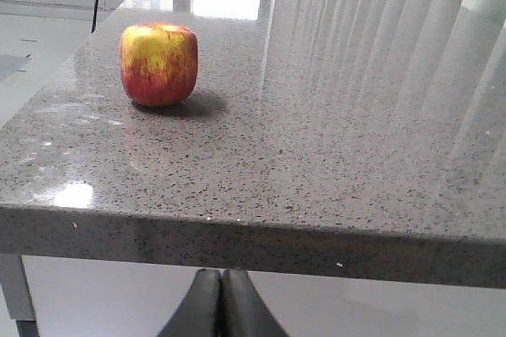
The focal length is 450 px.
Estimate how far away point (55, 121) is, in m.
0.367
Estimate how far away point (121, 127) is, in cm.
36.6
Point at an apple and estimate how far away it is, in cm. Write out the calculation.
Pixel: (159, 54)
Edges: (121, 65), (197, 65)
Size in the image = 197 - 121 = 76 px
Real size ≈ 6.3 cm
Distance from the camera = focal length · real size / size in the image = 450 · 6.3 / 76 = 37.3 cm
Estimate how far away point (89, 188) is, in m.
0.291
